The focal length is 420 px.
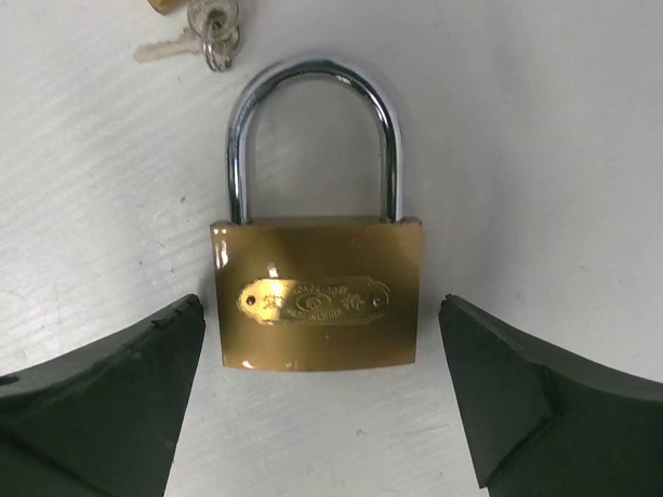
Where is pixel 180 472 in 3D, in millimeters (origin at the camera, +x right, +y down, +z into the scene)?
(-63, 93, 170)

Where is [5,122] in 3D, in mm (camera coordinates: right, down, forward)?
(-105, -41, 134)

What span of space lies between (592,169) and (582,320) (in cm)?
5.5

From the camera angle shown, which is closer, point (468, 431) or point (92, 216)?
point (468, 431)

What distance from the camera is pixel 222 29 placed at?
12.2 centimetres

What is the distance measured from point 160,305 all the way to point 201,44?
8.8cm

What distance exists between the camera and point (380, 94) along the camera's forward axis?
0.431 ft

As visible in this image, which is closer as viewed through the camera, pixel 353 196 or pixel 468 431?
pixel 468 431

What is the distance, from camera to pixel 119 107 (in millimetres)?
133

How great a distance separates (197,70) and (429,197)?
0.278ft

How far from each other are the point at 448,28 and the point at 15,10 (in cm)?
13.1

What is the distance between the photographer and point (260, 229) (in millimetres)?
128

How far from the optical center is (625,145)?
138 mm

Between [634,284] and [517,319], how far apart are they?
0.141ft

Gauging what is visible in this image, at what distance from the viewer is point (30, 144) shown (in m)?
0.136

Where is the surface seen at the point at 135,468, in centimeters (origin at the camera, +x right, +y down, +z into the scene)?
(-4.4, 5.0, 9.3)

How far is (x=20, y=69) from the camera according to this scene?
0.426ft

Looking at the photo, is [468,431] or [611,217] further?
[611,217]

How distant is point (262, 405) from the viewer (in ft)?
0.532

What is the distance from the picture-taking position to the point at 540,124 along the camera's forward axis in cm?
13.6

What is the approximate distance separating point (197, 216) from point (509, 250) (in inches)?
4.27
